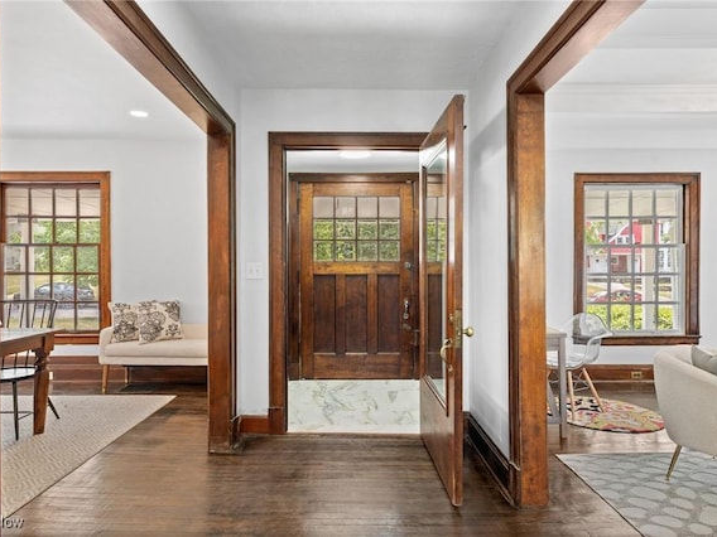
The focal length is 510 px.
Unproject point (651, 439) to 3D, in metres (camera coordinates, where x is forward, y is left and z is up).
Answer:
(3.56, -2.04, -1.19)

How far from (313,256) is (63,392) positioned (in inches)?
108

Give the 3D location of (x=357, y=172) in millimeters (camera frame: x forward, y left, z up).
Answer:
(5473, 8, 1033)

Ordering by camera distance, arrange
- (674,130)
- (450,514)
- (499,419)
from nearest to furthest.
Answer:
(450,514) → (499,419) → (674,130)

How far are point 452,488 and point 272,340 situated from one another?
5.44 feet

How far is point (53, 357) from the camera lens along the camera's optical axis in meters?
5.29

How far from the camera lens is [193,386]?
5086 millimetres

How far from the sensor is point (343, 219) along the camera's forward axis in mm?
5496

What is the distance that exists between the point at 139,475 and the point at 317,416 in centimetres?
154

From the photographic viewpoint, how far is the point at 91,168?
17.5 feet

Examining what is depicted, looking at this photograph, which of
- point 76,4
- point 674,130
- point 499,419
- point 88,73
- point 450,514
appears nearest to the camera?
point 76,4

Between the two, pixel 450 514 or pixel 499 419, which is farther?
pixel 499 419

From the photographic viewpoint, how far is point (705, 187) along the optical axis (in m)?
5.02

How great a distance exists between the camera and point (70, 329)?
5.45 metres

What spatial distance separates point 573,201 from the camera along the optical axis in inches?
198

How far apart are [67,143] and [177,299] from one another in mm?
1974

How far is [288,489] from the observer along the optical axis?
271cm

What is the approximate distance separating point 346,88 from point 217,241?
143 centimetres

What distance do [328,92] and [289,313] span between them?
2.53 meters

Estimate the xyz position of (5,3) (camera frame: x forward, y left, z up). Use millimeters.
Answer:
(2466, 1705, 1284)

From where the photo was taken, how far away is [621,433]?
145 inches

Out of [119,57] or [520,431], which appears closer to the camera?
[520,431]

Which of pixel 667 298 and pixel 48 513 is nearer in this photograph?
pixel 48 513
